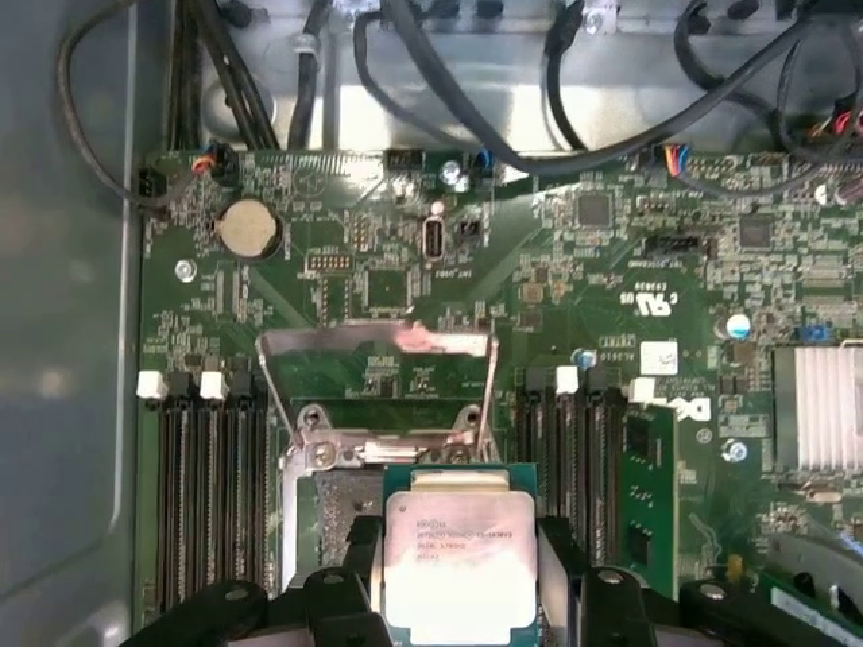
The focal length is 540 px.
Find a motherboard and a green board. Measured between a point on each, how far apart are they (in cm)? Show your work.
Motherboard: at (639, 336), depth ≈ 18.9 cm
Green board: at (556, 266), depth ≈ 19.1 cm
Gap in the image plane ≈ 3.9 cm
Depth gap = 19.1 − 18.9 = 0.2 cm
Distance = √(gap in the image plane² + depth gap²) = √(3.9² + 0.2²) = 3.9 cm
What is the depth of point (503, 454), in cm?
18.7
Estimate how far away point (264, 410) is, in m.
0.186
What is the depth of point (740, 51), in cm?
21.0
